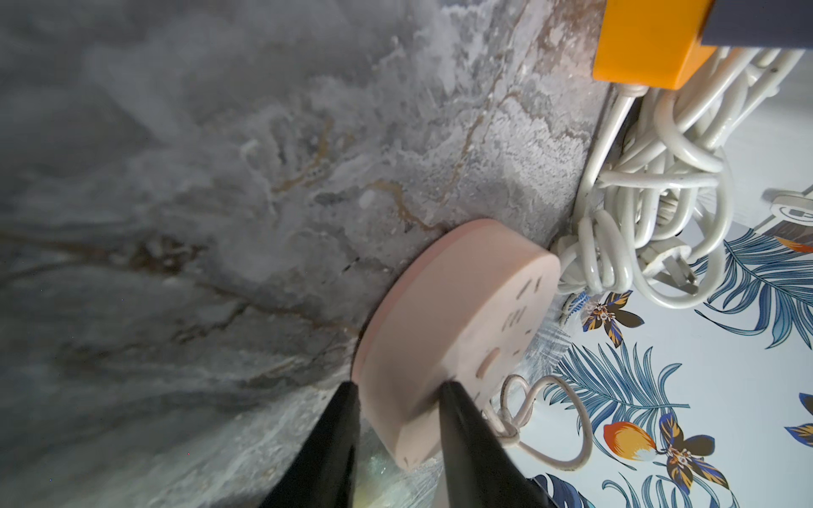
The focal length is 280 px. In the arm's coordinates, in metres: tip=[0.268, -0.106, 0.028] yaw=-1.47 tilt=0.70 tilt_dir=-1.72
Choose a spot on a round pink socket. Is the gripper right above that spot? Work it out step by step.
Round pink socket: at (457, 316)
Where the gripper would land: (400, 400)
Gap right in the image ≈ 0.020 m
Gap up in the image ≈ 0.027 m
Image right, in the arm's axes = (cos(yaw), sin(yaw)) = (cos(-1.47), sin(-1.47)) = (0.101, -0.995)
Image up, in the arm's axes = (-sin(yaw), cos(yaw)) = (0.995, 0.101)
Move = gap right × image right + gap up × image up = 0.020 × (0.101, -0.995) + 0.027 × (0.995, 0.101) = (0.029, -0.017) m
Target = tip + move = (0.268, -0.106) + (0.029, -0.017) = (0.297, -0.123) m
Length of the move = √(0.029² + (-0.017)²) = 0.034 m
Lined up (within 0.02 m)? 0.034 ≥ 0.02, so no
